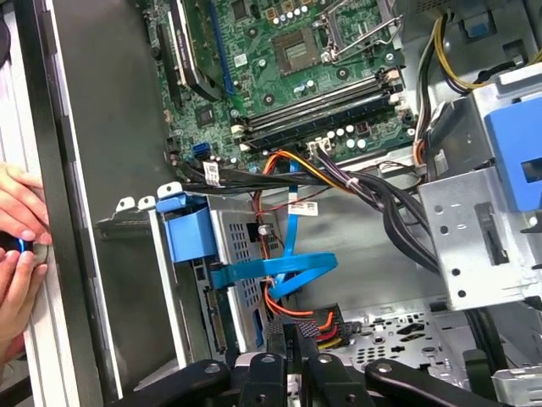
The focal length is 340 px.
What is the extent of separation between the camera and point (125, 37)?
33.9 centimetres

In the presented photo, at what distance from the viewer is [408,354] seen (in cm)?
21.8

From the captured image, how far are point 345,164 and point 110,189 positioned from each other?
20.5 centimetres

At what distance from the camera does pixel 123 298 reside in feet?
0.82

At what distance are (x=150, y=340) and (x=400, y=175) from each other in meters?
0.26

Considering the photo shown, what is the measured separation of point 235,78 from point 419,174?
0.684 ft

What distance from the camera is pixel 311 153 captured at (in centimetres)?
30.2

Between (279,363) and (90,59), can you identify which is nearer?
(279,363)

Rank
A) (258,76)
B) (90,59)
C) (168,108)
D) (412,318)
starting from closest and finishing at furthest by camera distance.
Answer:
1. (90,59)
2. (412,318)
3. (258,76)
4. (168,108)

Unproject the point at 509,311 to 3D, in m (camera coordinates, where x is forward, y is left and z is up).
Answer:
(0.175, -0.126, -0.054)

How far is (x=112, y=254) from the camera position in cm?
25.6

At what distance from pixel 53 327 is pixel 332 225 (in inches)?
15.33

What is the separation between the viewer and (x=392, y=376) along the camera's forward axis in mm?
104

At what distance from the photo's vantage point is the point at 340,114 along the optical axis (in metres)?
0.29

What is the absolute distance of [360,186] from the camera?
0.25 metres

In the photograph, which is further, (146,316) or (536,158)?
(146,316)

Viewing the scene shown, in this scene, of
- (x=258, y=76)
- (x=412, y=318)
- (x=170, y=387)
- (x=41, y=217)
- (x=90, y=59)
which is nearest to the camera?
(x=170, y=387)

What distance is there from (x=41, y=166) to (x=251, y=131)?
0.18m

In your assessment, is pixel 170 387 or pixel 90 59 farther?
pixel 90 59

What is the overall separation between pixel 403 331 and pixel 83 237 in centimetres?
24.3

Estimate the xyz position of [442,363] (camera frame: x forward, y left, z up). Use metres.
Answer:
(0.195, -0.102, -0.091)

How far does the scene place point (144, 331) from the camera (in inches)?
10.13

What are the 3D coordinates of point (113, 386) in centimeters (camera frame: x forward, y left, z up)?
(20.4, 9.5, -10.9)
